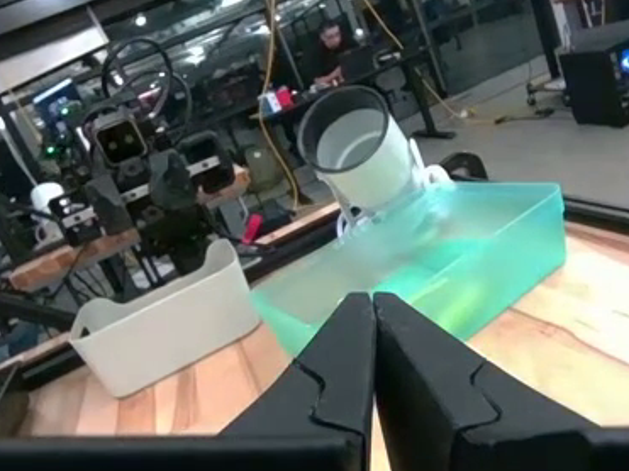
Query: What's the z-distance of the surface at [477, 100] from the camera? No need to be exact.
Result: About 4.7m
Query: Determine whether the surface at [183, 26] or the surface at [456, 238] is closer to the camera.
Result: The surface at [456, 238]
Query: How much distance separates the camera from the surface at [426, 31]? No need to be exact.
Result: About 4.5m
Query: Which one's nearer, the surface at [584, 94] or the surface at [161, 166]?
Result: The surface at [161, 166]
